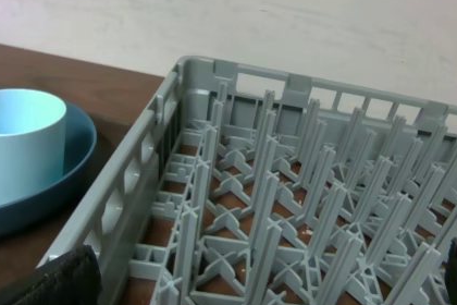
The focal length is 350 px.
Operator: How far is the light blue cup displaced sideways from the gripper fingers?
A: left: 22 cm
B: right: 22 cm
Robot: A
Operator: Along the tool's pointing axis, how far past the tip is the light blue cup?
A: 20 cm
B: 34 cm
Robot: A
